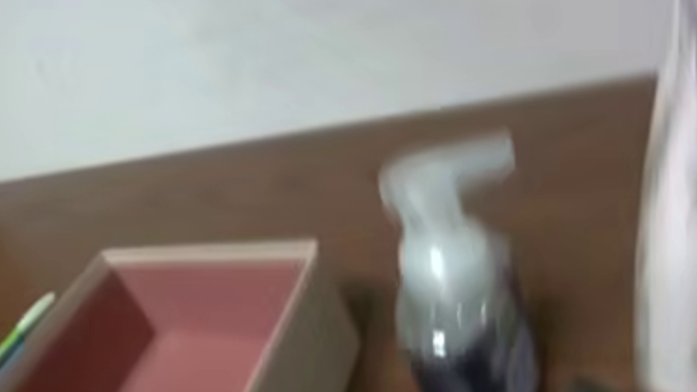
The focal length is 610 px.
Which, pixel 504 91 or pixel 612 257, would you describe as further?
pixel 504 91

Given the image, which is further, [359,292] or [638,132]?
[638,132]

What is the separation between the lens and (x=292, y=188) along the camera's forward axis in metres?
0.619

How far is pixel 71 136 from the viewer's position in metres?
0.838

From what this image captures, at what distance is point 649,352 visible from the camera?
294mm

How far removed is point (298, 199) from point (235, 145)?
18.9 cm

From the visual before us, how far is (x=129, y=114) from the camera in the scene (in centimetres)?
78.0

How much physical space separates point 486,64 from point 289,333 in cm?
38.7

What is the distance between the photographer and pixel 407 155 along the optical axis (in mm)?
602

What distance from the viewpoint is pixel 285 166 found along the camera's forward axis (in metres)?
0.665

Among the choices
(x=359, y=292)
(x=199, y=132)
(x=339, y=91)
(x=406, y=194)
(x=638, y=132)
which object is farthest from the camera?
(x=199, y=132)

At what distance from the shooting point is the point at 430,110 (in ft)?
2.170

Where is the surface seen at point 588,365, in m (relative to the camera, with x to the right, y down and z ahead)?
(0.132, 0.095, 0.360)

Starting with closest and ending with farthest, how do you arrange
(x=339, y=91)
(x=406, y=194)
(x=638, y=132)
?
(x=406, y=194) < (x=638, y=132) < (x=339, y=91)

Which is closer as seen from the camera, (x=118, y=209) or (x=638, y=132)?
(x=638, y=132)

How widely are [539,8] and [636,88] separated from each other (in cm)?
11.0

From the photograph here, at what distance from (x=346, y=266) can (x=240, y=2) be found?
0.320 meters

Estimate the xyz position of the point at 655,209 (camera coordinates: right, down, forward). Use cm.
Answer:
(11.5, 0.5, 24.9)

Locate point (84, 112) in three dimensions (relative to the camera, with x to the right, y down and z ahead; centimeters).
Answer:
(-36.9, -11.8, 80.1)

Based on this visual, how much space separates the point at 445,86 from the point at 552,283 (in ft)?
0.927

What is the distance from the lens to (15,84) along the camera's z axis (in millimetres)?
804

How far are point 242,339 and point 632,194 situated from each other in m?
0.303

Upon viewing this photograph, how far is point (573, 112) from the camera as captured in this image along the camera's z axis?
0.574 m
